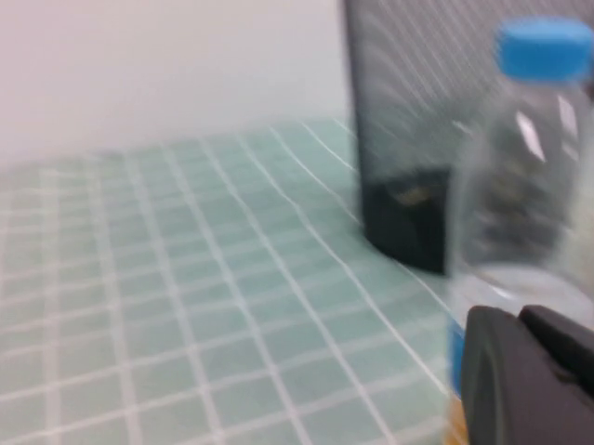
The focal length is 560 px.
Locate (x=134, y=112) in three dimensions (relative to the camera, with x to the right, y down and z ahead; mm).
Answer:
(-202, -136, 701)

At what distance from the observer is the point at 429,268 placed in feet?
1.515

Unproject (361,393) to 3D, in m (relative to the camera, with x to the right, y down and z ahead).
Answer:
(0.041, 0.109, 0.356)

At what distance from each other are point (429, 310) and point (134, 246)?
271mm

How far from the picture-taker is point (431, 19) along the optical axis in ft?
1.433

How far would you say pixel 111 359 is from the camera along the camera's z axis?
393 mm

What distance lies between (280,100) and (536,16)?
0.390 metres

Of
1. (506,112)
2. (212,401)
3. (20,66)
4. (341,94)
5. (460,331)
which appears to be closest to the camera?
(506,112)

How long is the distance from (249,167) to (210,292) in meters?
0.233

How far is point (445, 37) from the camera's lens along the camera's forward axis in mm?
446

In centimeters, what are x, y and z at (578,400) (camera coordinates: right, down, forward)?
(3.8, 2.4, 7.7)

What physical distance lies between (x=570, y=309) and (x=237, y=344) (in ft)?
0.777

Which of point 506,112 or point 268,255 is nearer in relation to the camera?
point 506,112

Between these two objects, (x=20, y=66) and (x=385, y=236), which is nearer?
(x=385, y=236)

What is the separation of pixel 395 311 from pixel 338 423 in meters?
0.111

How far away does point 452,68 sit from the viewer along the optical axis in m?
0.460

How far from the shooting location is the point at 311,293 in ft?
1.463

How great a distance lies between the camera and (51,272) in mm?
488

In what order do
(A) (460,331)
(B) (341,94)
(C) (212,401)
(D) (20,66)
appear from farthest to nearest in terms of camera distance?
(B) (341,94) > (D) (20,66) > (C) (212,401) > (A) (460,331)

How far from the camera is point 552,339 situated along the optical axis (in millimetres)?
94

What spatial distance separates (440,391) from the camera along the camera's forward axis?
354 millimetres

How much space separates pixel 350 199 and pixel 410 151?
0.323ft

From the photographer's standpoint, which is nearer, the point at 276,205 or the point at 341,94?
the point at 276,205
